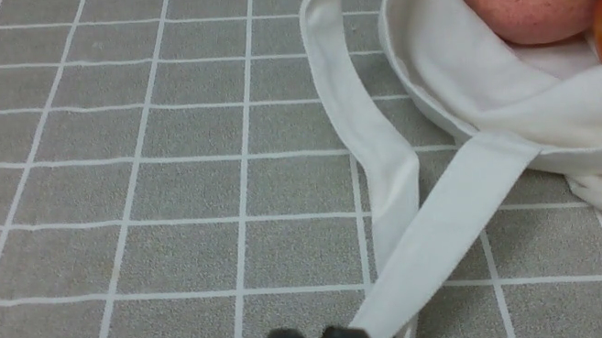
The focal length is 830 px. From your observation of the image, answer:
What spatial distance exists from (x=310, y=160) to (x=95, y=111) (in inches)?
4.22

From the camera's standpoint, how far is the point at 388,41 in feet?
1.073

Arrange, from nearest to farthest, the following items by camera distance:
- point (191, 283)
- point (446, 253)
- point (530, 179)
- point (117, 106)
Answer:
point (446, 253), point (191, 283), point (530, 179), point (117, 106)

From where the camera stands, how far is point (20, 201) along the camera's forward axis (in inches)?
13.49

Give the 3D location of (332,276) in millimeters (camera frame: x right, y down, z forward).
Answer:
(12, 40, 308)

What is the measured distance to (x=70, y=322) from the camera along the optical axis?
0.964 feet

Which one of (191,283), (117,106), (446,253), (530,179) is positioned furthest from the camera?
(117,106)

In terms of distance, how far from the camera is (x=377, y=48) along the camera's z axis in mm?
423

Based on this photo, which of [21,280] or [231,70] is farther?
[231,70]

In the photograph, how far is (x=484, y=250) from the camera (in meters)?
0.316

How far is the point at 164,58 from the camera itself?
0.421 m

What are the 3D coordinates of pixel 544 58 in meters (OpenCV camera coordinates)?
(0.116, -0.053, 0.397)

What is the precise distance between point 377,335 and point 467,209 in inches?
2.22

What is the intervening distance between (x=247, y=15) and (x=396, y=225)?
0.186 m

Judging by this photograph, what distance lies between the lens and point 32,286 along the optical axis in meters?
0.307

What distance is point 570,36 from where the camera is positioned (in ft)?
1.294

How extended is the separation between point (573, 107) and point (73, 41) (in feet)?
0.842

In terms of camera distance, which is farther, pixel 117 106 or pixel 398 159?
pixel 117 106

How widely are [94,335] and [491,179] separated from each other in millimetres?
150

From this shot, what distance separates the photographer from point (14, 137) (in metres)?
0.374

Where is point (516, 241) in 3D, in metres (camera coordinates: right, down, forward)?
(0.083, 0.028, 0.320)

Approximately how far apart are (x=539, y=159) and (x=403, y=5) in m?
0.095

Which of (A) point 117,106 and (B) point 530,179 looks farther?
(A) point 117,106
